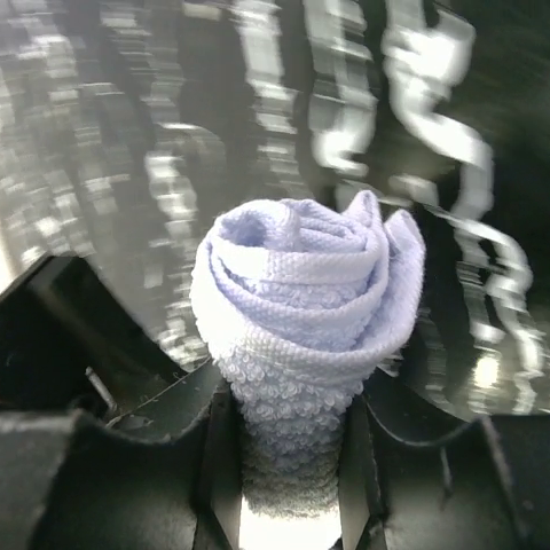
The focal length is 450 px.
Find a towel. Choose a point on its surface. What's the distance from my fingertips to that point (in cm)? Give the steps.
Where the fingertips would meet: at (289, 338), depth ≈ 14.9 cm
Towel: at (306, 289), depth ≈ 9.1 cm
Ahead = object depth - fingertip depth = 9.1 - 14.9 = -5.8 cm
Right of the fingertips ≈ 0.4 cm
Down from the fingertips ≈ -1.7 cm
Distance = √(ahead² + right² + down²) = √((-5.8)² + 0.4² + (-1.7)²) = 6.1 cm
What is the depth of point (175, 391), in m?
0.09
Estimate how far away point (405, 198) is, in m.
0.17
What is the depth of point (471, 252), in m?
0.16
